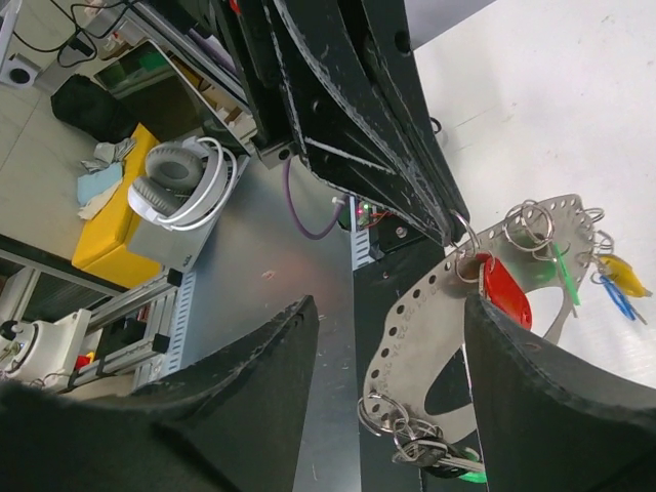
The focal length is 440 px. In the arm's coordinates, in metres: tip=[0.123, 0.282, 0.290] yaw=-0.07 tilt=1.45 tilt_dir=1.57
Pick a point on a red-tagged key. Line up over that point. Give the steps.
Red-tagged key: pixel (497, 286)
Spot straight below the gripper: (579, 427)
Gap right in the image: about 0.020 m, ignoring height (the point only appears left of the landing spot because of the viewpoint)
Gap up in the image: about 0.024 m
Image right, in the arm's axes = (cos(yaw), sin(yaw)) = (cos(-0.07), sin(-0.07)) = (0.998, -0.070)
Image up, in the arm's axes = (-sin(yaw), cos(yaw)) = (0.070, 0.998)
Move = gap right * image right + gap up * image up = 0.020 * (0.998, -0.070) + 0.024 * (0.070, 0.998) = (0.022, 0.023) m
Target = tip + move = (0.123, 0.282) + (0.022, 0.023) = (0.145, 0.305) m
Length of the move = sqrt(0.022^2 + 0.023^2) = 0.032 m
Already lined up (within 0.02 m)? 0.032 >= 0.02, so no
